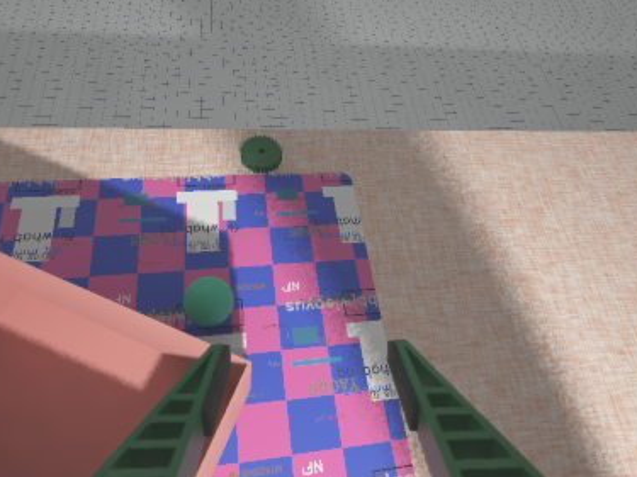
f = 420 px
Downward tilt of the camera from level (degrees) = 61
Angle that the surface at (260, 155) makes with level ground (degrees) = 1
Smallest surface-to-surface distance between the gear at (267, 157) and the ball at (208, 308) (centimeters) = 13.9
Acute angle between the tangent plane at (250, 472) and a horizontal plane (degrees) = 0
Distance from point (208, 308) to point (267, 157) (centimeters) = 19.0
